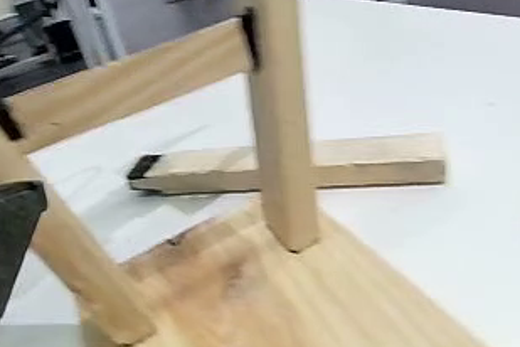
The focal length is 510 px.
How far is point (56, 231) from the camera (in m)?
0.218
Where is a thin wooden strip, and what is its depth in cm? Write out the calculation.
Position in the image: (91, 98)
Opposite edges: (19, 125), (244, 41)
Apparent size = √((244 − 19)² + (125 − 41)²) = 240 px
Physical size ≈ 10.4 cm
Depth = focal length × physical size / apparent size = 510 × 10.4 / 240 = 22.1 cm
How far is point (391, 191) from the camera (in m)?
0.322
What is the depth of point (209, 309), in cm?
25.1
